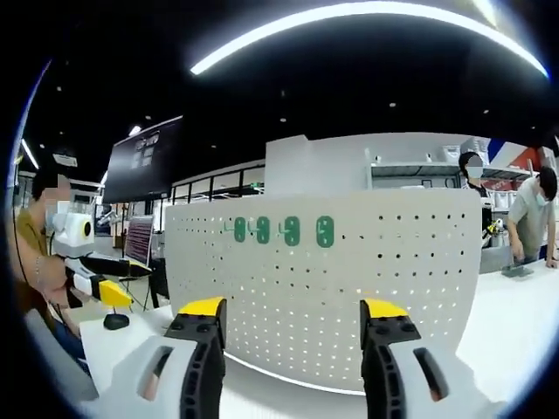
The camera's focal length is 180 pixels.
From this vantage point, how far off is the dark monitor at (144, 162) in inches?
23.4

the point at (181, 269) or the plate at (349, 288) nearer to camera
plate at (349, 288)

What's the camera depth reading for the point at (287, 188) in inches?
117.0

Which has the larger depth value, the point at (336, 353) or the point at (169, 293)?
point at (169, 293)

Depth reading at the point at (286, 159) in inches?
119.1

Depth estimate for the point at (370, 242), please. Use inches.
9.1

Now find how far the plate at (349, 288) is from the point at (286, 159). Use inches.
117.3

